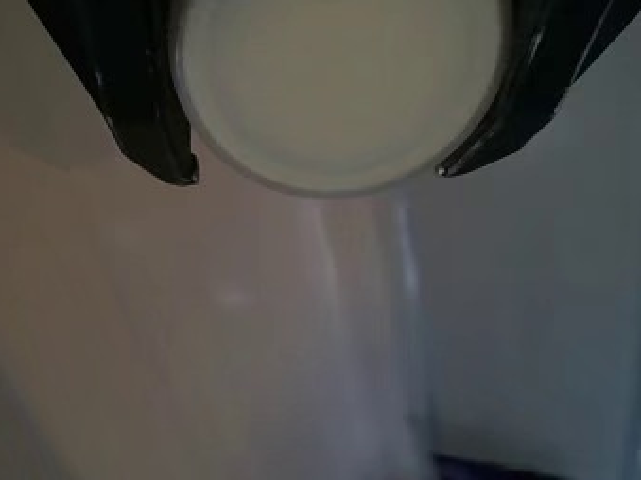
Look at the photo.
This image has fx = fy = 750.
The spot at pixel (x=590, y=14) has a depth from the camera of 7.7 cm.
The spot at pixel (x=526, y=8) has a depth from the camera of 7.9 cm.
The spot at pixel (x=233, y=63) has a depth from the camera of 7.7 cm.
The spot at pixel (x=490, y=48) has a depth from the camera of 8.0 cm.
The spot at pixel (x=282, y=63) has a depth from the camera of 7.8 cm.
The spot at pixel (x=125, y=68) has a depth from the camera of 7.6 cm.
